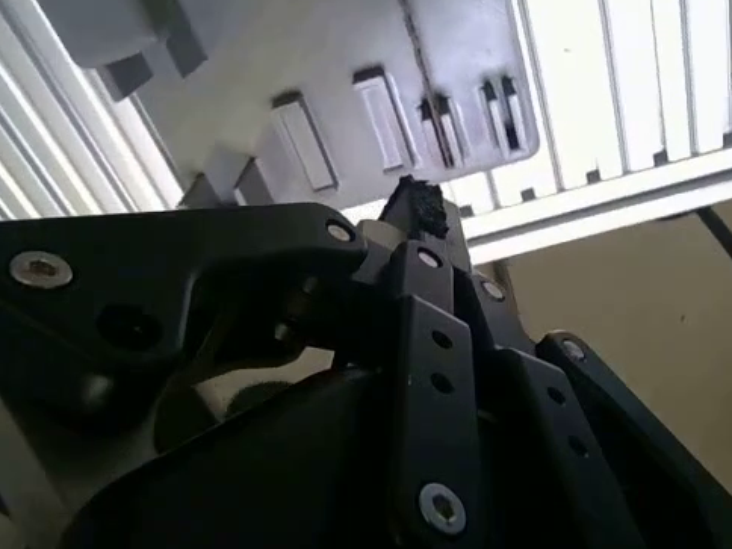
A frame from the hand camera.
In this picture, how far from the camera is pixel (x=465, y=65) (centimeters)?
30.8 centimeters.
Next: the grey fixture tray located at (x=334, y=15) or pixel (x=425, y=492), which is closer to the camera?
Pixel (x=425, y=492), I think.
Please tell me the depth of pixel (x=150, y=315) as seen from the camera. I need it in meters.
Roughly 0.075 meters.
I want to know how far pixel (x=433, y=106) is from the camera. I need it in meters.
Close to 0.319 meters.
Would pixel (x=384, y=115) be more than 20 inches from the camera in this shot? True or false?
false
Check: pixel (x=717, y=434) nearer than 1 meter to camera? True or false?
false
